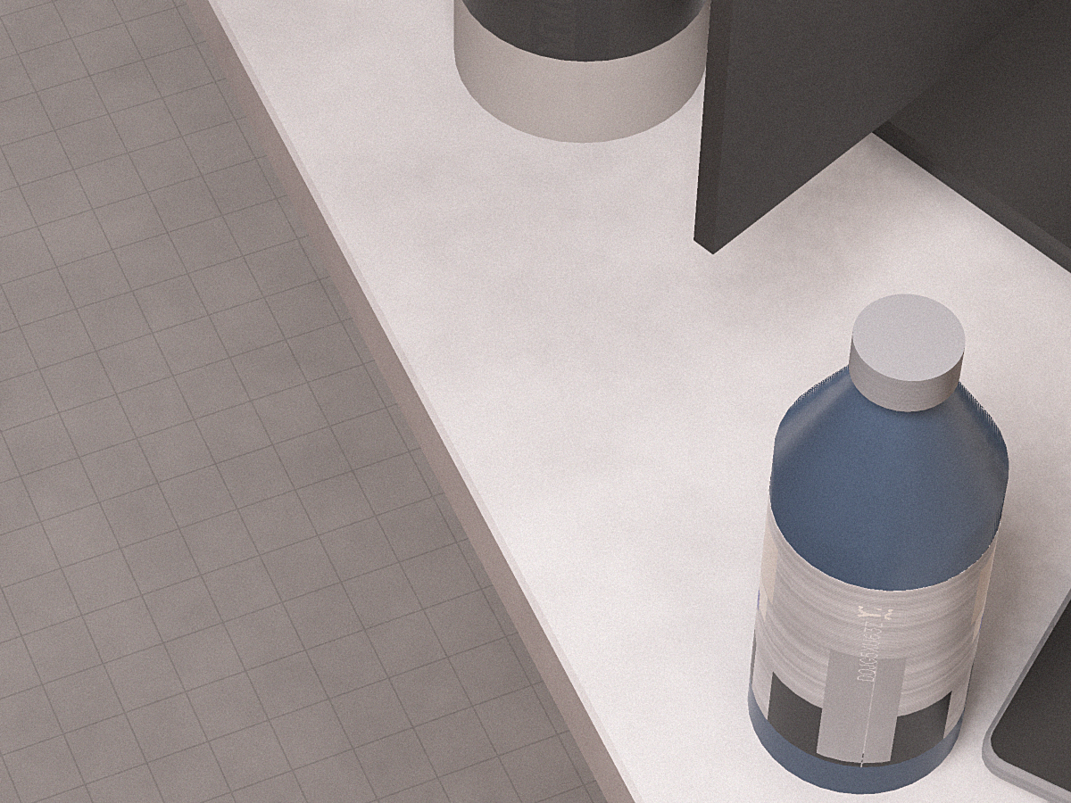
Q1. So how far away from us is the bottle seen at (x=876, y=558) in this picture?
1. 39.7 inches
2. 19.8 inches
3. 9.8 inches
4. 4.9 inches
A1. 1

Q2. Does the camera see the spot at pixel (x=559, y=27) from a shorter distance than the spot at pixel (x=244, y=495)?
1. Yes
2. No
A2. 1

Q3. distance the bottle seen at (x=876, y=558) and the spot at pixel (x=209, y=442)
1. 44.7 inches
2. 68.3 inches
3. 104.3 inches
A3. 1

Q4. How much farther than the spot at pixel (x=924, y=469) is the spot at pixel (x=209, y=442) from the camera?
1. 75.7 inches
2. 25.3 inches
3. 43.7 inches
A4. 3

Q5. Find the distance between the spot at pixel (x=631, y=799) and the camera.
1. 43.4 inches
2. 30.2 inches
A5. 1

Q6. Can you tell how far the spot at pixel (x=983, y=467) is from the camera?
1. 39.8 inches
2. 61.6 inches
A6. 1

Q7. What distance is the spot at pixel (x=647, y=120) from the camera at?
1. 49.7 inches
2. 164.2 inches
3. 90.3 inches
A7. 1

